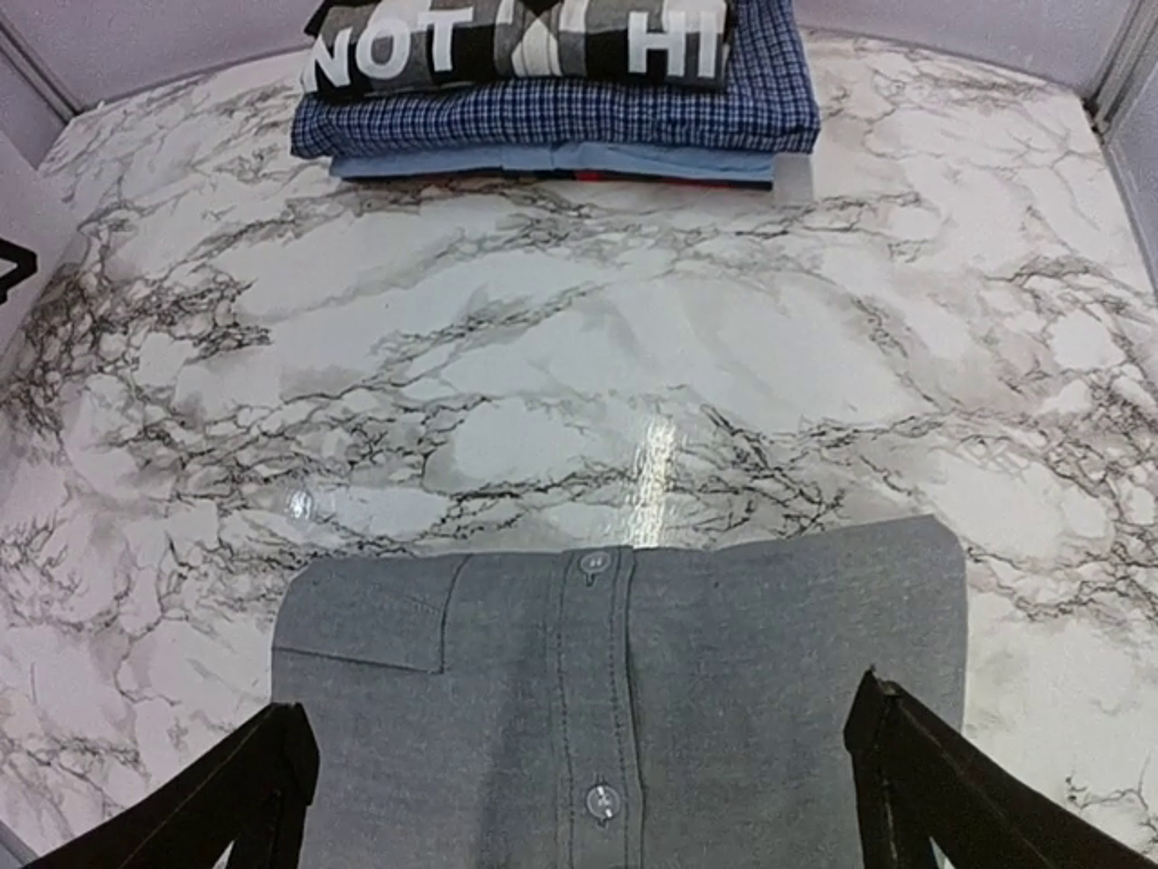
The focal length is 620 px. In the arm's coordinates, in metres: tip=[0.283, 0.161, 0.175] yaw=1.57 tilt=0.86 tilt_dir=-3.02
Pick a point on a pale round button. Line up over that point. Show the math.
Pale round button: at (605, 804)
Spot straight below the gripper: (616, 710)
Error right in the picture: about -0.004 m
Error up in the picture: about -0.033 m
Picture right, in the arm's axes = (cos(yaw), sin(yaw)) = (cos(1.57), sin(1.57)) = (0.001, 1.000)
Picture up, in the arm's axes = (-sin(yaw), cos(yaw)) = (-1.000, 0.001)
Move = error right * picture right + error up * picture up = -0.004 * (0.001, 1.000) + (-0.033) * (-1.000, 0.001) = (0.033, -0.004) m
New position = tip + move = (0.283, 0.161) + (0.033, -0.004) = (0.316, 0.157) m
Length of the move = sqrt(0.033^2 + (-0.004)^2) = 0.033 m
Already lined up (within 0.02 m)? 0.033 >= 0.02, so no
